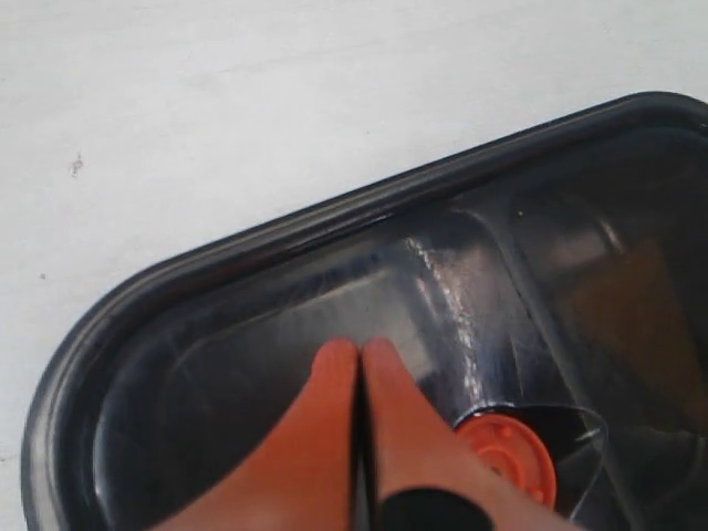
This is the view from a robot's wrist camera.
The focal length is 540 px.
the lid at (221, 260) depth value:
164 mm
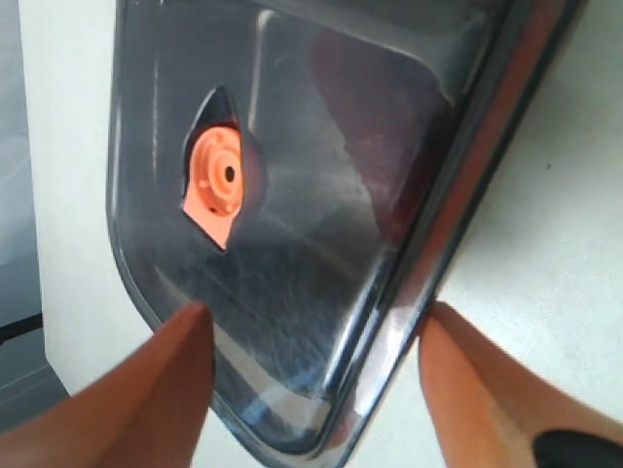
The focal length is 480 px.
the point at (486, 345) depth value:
94 mm
